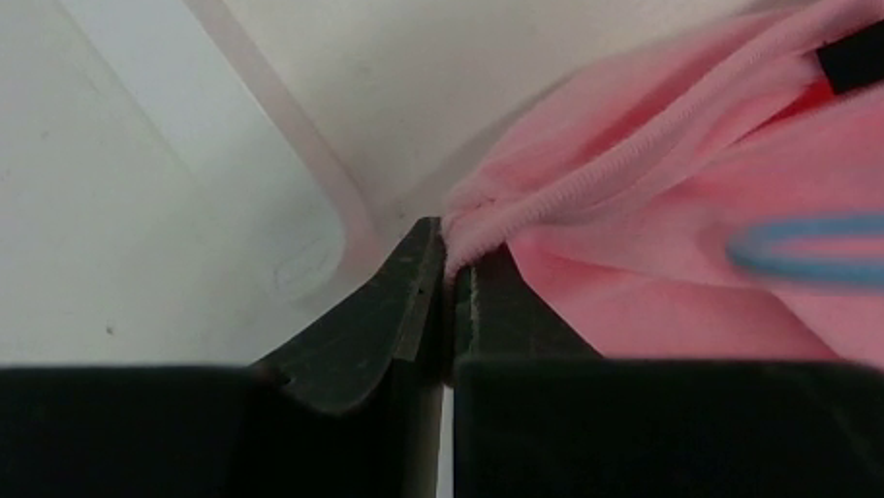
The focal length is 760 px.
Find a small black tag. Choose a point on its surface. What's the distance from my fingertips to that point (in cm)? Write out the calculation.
Where the fingertips would meet: pixel (452, 235), depth ≈ 14.9 cm
Small black tag: pixel (879, 53), depth ≈ 15.8 cm
Ahead = object depth - fingertip depth = 15.8 - 14.9 = 0.9 cm
Right of the fingertips ≈ 8.9 cm
Down from the fingertips ≈ -3.7 cm
Straight-line distance = √(ahead² + right² + down²) = √(0.9² + 8.9² + (-3.7)²) = 9.7 cm
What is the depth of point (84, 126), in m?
0.223
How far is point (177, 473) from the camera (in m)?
0.032
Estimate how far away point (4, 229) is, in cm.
23.4
